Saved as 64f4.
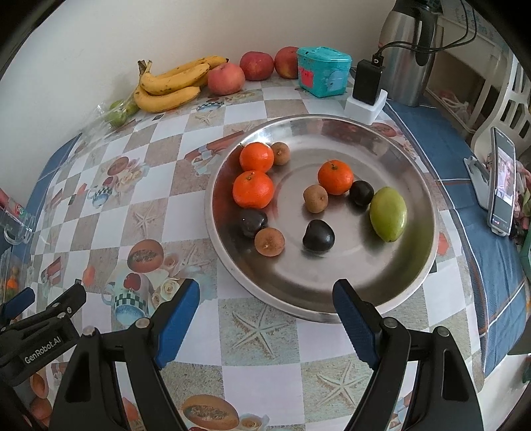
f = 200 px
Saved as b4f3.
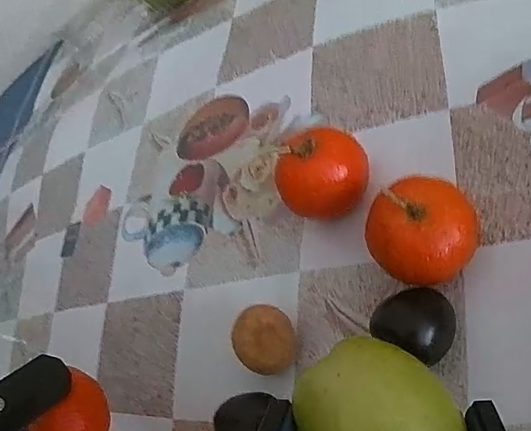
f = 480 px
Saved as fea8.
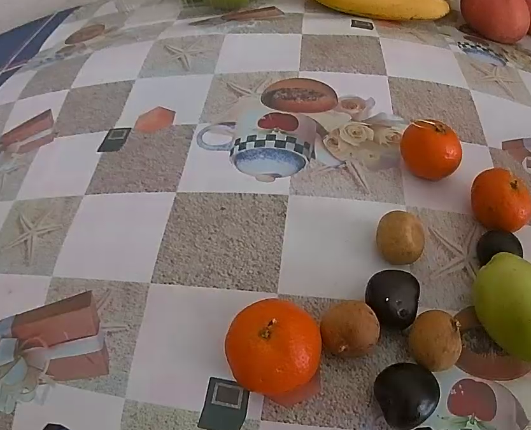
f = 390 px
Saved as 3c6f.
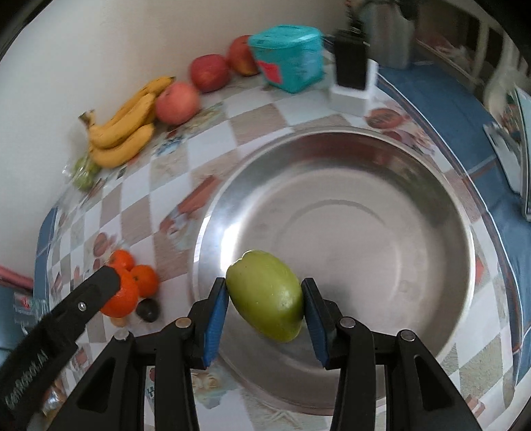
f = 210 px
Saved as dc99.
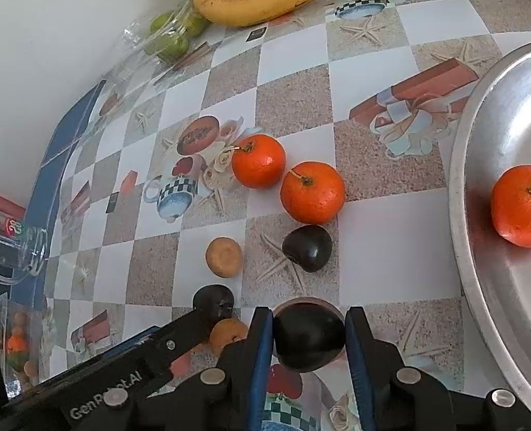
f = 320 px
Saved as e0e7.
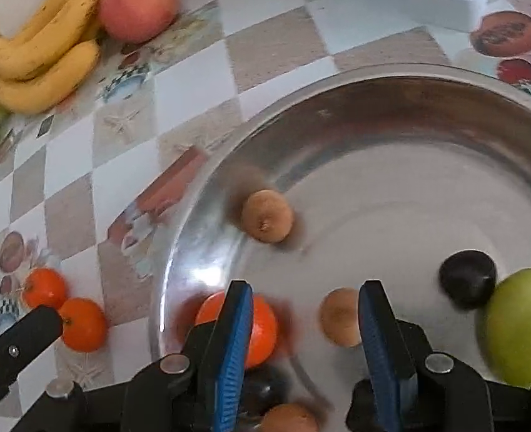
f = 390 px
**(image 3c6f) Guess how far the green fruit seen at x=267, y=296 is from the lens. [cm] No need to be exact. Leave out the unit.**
9

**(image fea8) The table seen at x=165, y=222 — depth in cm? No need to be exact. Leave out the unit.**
22

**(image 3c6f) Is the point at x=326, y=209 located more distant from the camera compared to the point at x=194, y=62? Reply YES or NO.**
NO

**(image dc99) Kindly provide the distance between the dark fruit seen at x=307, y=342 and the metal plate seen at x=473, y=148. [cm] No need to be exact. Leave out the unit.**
12

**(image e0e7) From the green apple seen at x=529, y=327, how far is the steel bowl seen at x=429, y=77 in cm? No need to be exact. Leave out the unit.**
12

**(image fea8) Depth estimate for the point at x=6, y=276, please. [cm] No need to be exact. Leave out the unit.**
21

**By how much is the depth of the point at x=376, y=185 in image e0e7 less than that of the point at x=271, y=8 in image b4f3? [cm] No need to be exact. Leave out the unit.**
9

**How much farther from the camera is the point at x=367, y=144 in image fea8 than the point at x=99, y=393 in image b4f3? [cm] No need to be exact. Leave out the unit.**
6

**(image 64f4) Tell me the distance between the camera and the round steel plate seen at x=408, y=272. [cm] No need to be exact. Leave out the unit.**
14

